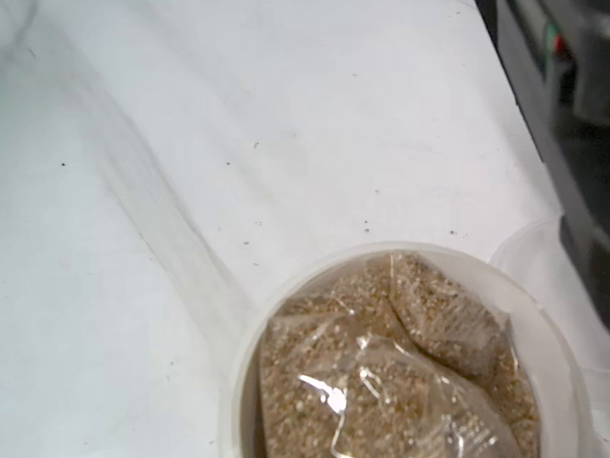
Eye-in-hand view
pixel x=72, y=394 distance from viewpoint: 0.166 meters.
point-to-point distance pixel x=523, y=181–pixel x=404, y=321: 0.158 meters.
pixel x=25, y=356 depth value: 0.177 meters.
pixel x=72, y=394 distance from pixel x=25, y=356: 0.022 meters.
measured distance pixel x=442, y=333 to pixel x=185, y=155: 0.175 meters.
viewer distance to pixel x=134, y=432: 0.156 meters.
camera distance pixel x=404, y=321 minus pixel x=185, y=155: -0.147 meters.
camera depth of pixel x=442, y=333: 0.090 meters.
